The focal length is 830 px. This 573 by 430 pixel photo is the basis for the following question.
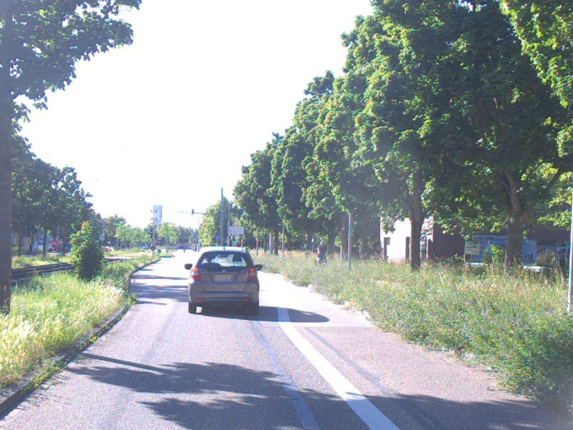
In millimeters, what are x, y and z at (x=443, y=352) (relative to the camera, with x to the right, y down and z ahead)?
(2294, 1920, 12267)

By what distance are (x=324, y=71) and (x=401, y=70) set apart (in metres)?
36.5

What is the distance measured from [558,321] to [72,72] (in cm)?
850

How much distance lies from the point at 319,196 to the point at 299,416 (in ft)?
139

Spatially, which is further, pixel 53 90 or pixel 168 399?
pixel 53 90

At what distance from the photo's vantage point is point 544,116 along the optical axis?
22277 millimetres

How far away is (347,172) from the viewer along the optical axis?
37.3m

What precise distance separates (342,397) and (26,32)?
786cm

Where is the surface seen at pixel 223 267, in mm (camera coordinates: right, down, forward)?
(-1389, 1113, 18461)

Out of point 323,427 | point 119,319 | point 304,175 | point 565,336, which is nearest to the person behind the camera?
point 323,427

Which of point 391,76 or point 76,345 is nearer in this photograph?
point 76,345

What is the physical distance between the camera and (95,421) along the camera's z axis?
705cm

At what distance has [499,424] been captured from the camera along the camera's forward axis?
744cm

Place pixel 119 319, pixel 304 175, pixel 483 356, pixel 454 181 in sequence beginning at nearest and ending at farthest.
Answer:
1. pixel 483 356
2. pixel 119 319
3. pixel 454 181
4. pixel 304 175

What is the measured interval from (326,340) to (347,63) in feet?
82.1

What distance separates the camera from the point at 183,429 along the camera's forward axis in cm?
679

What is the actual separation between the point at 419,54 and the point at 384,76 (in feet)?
4.80

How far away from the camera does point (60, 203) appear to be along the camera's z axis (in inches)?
2974

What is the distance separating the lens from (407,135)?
24.1 meters

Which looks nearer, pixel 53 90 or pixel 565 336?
pixel 565 336

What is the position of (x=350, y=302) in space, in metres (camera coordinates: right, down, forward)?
(1.63, 2.13, 21.44)

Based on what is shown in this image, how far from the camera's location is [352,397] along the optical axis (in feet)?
28.2

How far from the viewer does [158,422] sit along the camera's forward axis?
713 cm
